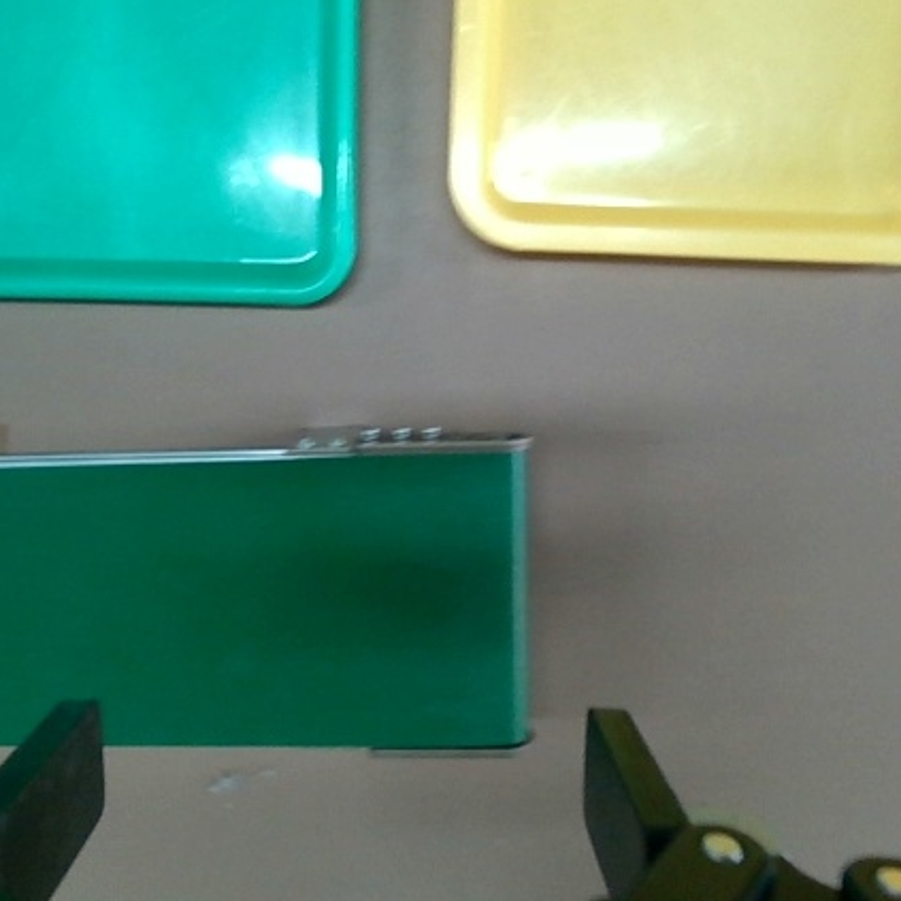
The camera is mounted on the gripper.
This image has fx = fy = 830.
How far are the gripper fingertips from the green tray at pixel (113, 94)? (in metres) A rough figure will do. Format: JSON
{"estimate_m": 0.38}
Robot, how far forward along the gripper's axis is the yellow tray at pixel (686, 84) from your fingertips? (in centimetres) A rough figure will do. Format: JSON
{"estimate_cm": 27}
